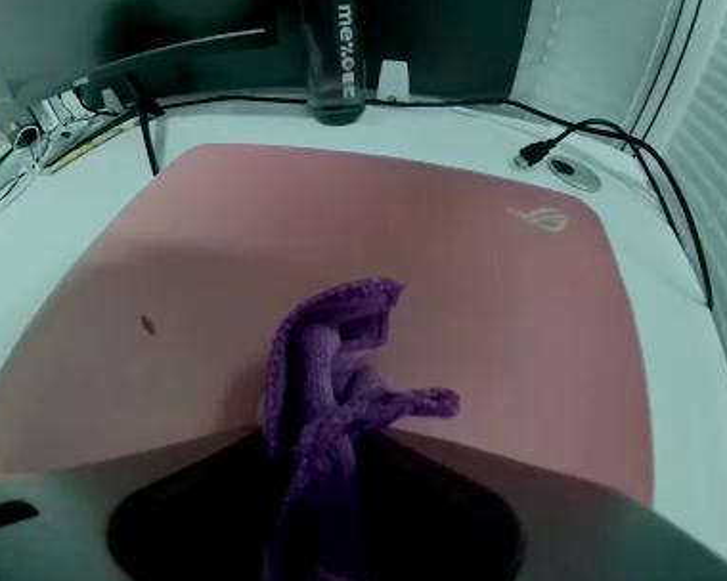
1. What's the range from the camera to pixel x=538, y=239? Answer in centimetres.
21.7 centimetres
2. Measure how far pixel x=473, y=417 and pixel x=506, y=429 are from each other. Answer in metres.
0.019 metres
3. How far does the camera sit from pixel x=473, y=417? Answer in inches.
5.5 inches
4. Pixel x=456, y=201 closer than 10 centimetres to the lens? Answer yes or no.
no
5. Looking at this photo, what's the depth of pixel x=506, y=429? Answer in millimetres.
137 millimetres
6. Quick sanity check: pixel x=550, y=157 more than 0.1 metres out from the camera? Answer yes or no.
yes
